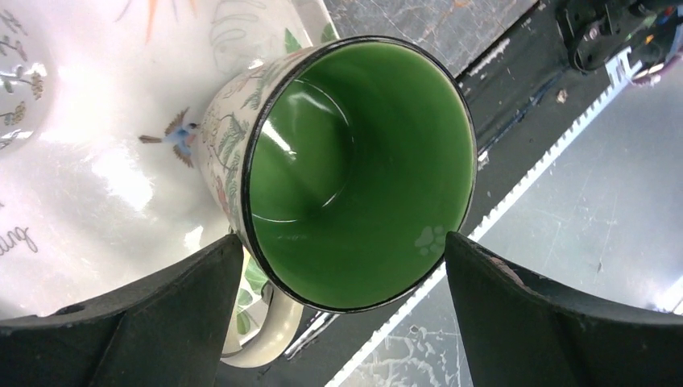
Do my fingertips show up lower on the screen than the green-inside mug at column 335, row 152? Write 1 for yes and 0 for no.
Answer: 1.
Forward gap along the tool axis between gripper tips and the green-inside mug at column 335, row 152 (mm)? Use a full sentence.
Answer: In the gripper's forward direction, the gap from the tips to the green-inside mug at column 335, row 152 measures 78 millimeters.
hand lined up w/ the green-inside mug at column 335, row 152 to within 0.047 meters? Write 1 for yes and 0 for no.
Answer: 1
